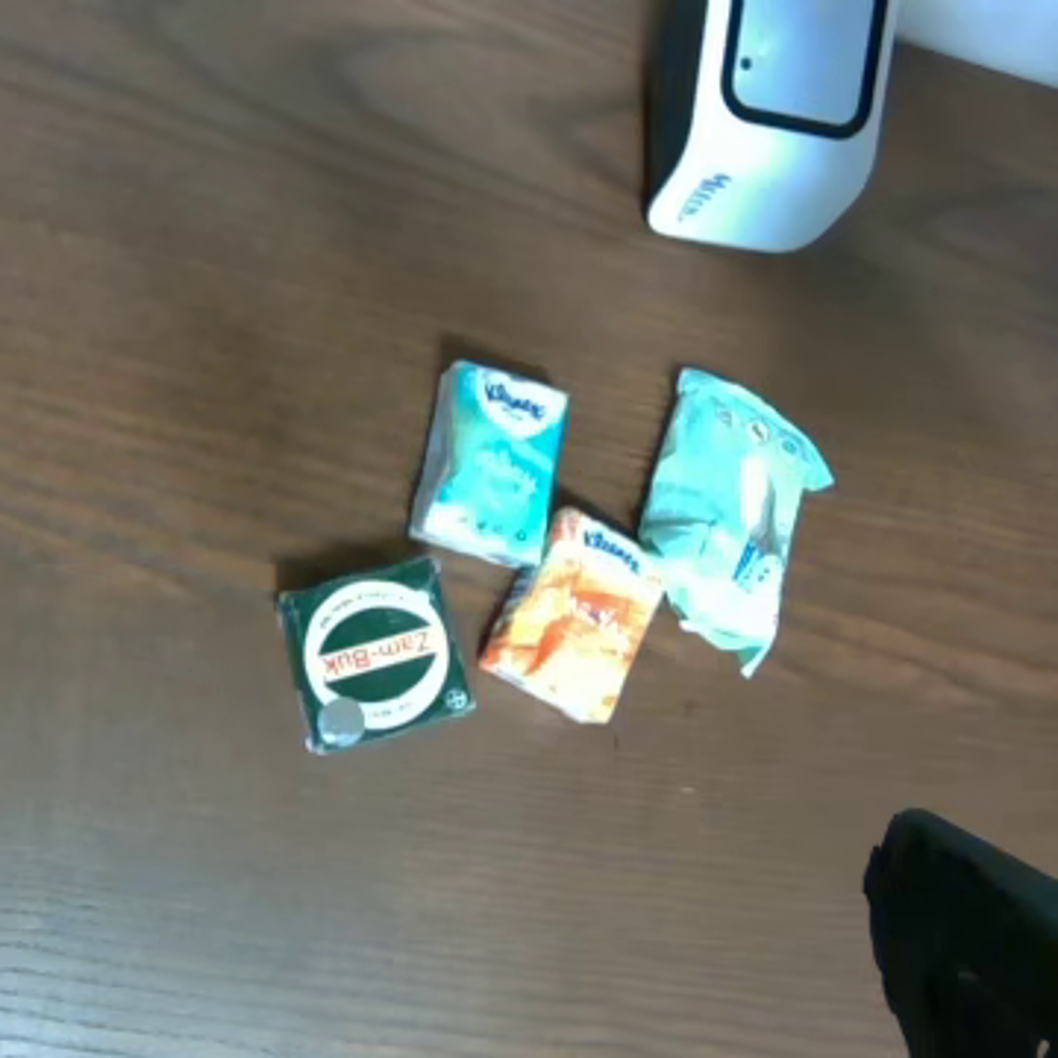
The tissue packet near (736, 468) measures 0.06 meters across.
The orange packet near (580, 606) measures 0.05 meters across.
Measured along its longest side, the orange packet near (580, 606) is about 0.07 meters.
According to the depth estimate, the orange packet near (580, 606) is 0.38 meters from the camera.
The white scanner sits 0.40 meters from the camera.
